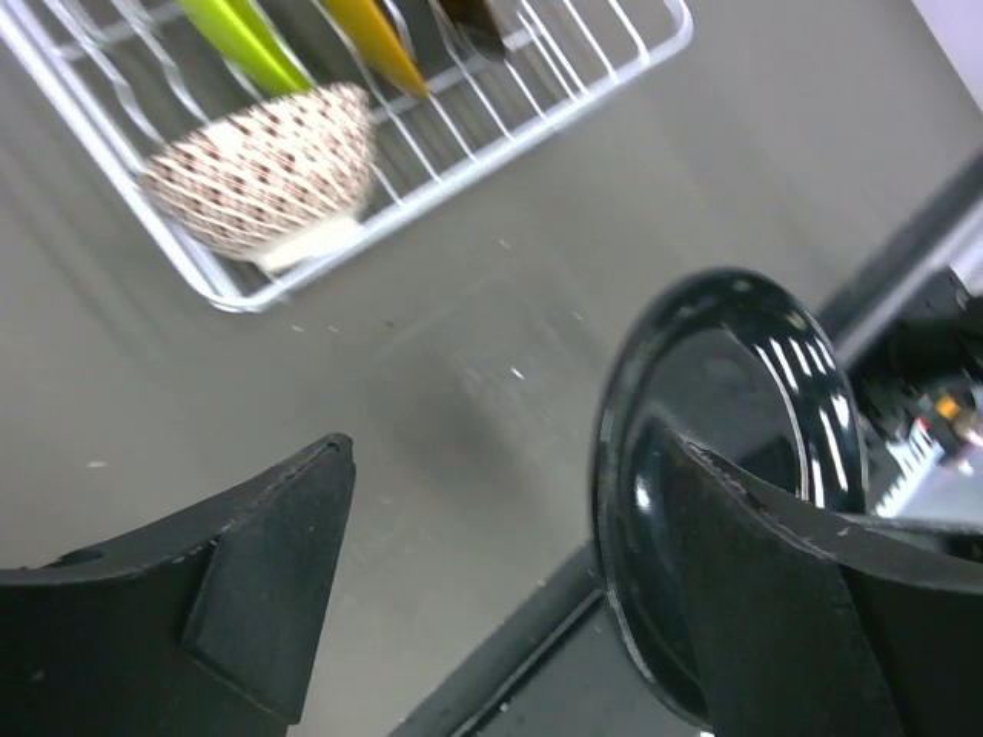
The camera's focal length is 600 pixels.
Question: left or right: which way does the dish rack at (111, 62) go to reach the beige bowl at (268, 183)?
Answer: right

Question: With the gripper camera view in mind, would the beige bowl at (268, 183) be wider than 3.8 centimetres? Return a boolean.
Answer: true

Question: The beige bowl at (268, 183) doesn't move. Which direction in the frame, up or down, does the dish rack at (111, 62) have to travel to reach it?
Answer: down

